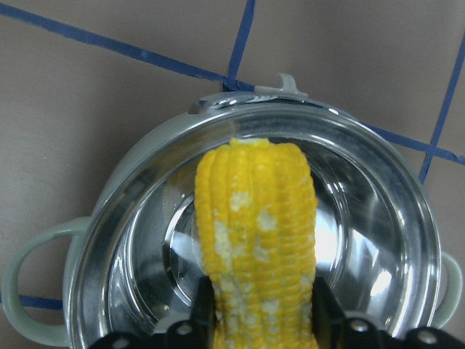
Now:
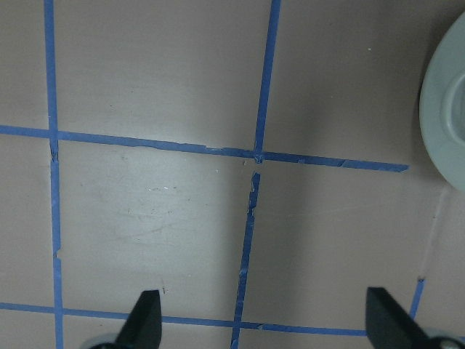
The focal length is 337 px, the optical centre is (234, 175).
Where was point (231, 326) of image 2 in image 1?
out of view
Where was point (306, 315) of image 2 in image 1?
out of view
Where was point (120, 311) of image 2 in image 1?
out of view
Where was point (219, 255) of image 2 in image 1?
out of view
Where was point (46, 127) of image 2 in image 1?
out of view
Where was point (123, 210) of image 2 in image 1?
out of view
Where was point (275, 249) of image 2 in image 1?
out of view
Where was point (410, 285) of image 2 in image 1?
out of view
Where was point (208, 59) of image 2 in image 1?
out of view
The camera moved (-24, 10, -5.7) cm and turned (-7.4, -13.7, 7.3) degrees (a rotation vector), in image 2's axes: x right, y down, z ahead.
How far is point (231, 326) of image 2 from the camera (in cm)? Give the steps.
In image 1: out of view, so can't triangulate
Depth ~ 45.9 cm
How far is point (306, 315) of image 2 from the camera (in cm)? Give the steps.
In image 1: out of view, so can't triangulate
Depth ~ 45.7 cm
